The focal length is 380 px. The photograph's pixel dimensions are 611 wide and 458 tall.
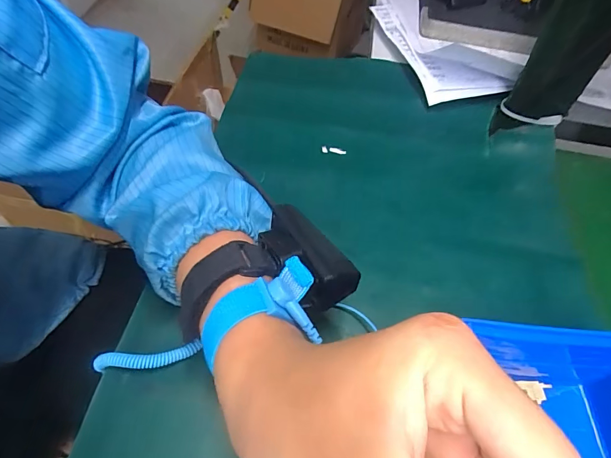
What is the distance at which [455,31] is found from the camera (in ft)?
1.543

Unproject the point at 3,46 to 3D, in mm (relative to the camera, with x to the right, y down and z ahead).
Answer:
(-160, -97, 205)

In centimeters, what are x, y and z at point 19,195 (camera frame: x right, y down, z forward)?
(-50.7, -6.0, 68.6)

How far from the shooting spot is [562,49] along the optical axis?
0.351 metres

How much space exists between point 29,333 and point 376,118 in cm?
41.8

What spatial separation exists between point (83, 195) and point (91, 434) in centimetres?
16.2

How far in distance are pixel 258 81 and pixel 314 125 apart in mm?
100

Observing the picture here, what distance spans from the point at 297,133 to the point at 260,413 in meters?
0.326

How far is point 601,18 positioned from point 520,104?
0.096m

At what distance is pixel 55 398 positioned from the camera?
407 mm

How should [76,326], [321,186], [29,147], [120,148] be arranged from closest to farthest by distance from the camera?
1. [29,147]
2. [120,148]
3. [321,186]
4. [76,326]

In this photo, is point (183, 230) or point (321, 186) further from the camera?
point (321, 186)

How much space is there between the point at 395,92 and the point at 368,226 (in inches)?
7.69

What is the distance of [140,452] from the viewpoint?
0.782 feet

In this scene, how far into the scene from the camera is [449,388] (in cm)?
12.3

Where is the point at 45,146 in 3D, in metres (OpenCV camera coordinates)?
(-0.162, -0.052, 0.241)

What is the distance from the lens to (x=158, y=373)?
25.8cm

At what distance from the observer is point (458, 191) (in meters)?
0.377

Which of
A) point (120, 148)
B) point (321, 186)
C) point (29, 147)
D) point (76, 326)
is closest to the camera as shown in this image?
point (29, 147)

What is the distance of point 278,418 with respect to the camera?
0.139m

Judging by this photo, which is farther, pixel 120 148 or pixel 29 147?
pixel 120 148

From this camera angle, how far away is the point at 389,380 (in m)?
0.130

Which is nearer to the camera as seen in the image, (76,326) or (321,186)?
(321,186)
